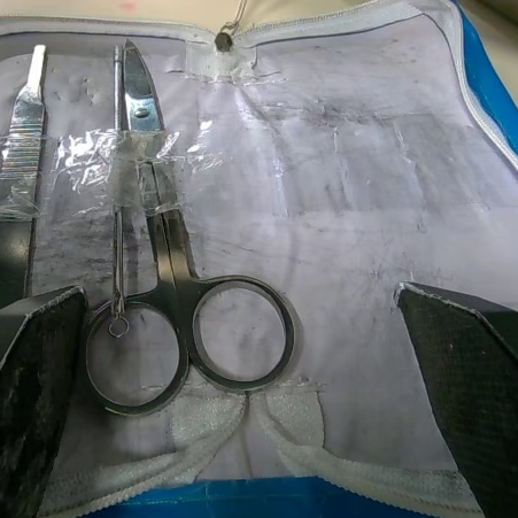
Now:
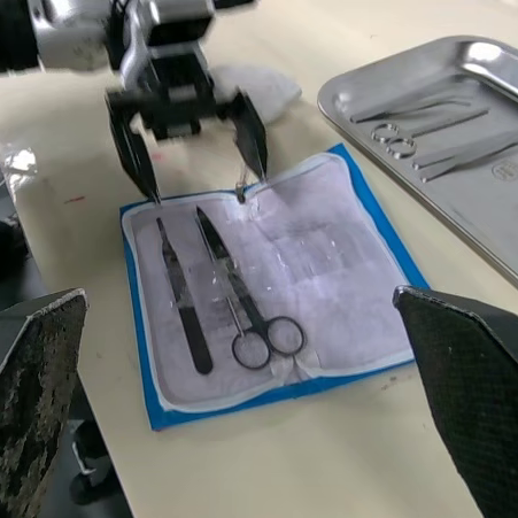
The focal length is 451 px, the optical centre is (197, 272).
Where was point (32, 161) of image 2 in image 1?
out of view
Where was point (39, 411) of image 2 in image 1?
on the gripper
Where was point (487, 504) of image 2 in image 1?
on the gripper
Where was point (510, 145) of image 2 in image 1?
out of view
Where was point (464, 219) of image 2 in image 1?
out of view
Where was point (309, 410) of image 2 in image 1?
out of view
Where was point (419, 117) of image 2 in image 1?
out of view
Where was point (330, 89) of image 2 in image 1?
out of view
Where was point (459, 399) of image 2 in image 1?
on the gripper
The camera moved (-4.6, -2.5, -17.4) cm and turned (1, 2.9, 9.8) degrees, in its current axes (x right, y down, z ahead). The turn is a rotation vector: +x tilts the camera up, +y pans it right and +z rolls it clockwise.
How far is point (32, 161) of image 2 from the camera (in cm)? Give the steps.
Match in image 1: out of view, so can't triangulate
Depth by eye ≈ 39.2 cm
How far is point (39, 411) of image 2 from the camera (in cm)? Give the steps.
Match in image 1: it moves with the camera, so can't triangulate
Depth by eye ≈ 7.3 cm
